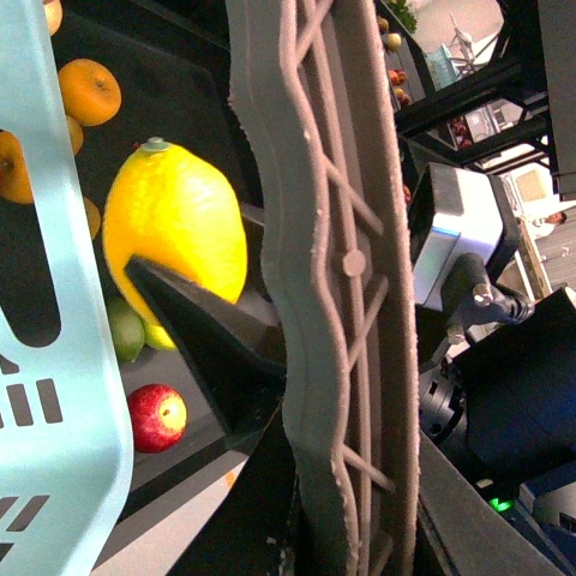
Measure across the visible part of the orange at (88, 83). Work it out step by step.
Actual size ≈ 7.5 cm
Opposite edges: (84, 59), (97, 123)
Size in pixels = √((97 - 84)² + (123 - 59)²) = 65 px
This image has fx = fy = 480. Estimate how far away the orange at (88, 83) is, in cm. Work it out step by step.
Depth = focal length × actual size / size in pixels = 480 × 7.5 / 65 = 55.4 cm
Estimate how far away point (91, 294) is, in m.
0.187
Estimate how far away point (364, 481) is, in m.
0.065
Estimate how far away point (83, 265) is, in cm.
18.1
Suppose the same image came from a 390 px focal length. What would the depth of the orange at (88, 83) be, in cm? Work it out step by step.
Depth = focal length × actual size / size in pixels = 390 × 7.5 / 65 = 45.0 cm
